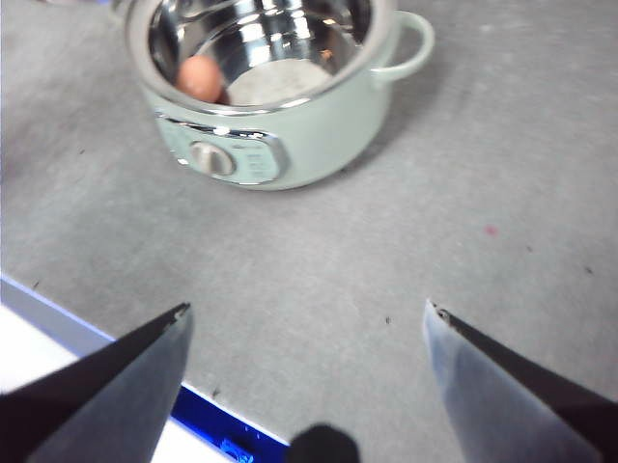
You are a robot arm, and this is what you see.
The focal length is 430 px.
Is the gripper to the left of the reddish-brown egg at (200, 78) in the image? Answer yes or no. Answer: No
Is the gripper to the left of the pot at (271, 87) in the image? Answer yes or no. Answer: No
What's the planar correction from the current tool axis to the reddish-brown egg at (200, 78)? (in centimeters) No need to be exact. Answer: You'd move 11 centimeters to the left and 6 centimeters up.
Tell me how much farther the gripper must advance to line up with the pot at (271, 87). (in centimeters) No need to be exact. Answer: The pot at (271, 87): 38 centimeters.
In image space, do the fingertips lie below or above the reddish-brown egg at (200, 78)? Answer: The fingertips appear below the reddish-brown egg at (200, 78) in the frame.
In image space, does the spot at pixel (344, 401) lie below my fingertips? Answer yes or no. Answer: Yes.
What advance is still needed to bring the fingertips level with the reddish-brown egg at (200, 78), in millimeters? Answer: The reddish-brown egg at (200, 78): 325 millimeters.
